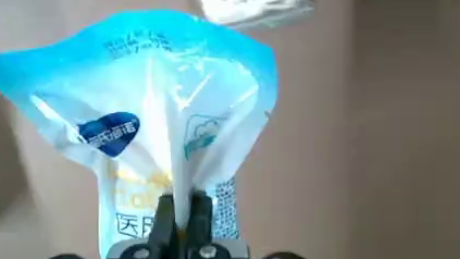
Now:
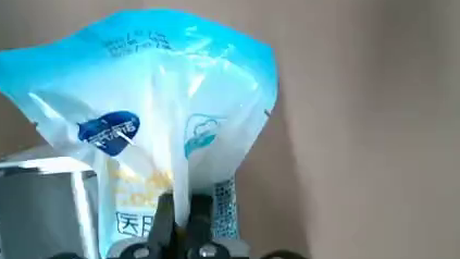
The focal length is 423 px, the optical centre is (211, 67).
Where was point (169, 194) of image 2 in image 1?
moved
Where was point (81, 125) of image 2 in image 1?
moved
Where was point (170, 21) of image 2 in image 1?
moved
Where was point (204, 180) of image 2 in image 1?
moved
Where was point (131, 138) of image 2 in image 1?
moved
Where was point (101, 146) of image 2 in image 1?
moved
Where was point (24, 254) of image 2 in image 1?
out of view
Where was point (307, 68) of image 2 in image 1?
out of view
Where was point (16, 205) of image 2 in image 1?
out of view
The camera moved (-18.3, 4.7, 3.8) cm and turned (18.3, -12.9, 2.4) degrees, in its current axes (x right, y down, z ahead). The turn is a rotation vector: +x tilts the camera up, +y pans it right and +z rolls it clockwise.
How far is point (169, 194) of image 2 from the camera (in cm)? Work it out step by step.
Match in image 1: it moved, so can't triangulate
Estimated depth ≈ 14.6 cm
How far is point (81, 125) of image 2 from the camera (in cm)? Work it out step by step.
Match in image 1: it moved, so can't triangulate
Estimated depth ≈ 14.3 cm
